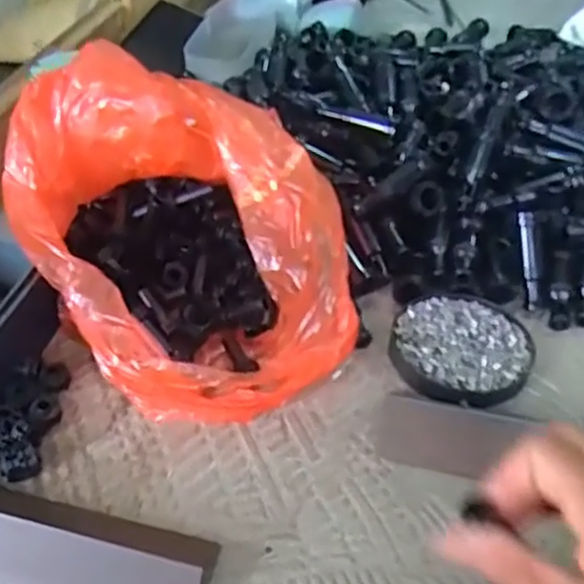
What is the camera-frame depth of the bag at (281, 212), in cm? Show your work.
Edges: (73, 55), (293, 397)
Physical size parallel to the image plane ≈ 25.7 cm
Apparent size = √((293 − 73)² + (397 − 55)²) = 407 px
Focal length ≈ 670 px
Distance from the camera = focal length × physical size / apparent size = 670 × 25.7 / 407 = 42.3 cm
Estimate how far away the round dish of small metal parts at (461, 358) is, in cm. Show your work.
Edges: (388, 351), (535, 351)
Physical size parallel to the image plane ≈ 9.4 cm
Apparent size = 535 − 388 = 147 px
Distance from the camera = focal length × physical size / apparent size = 670 × 9.4 / 147 = 42.8 cm
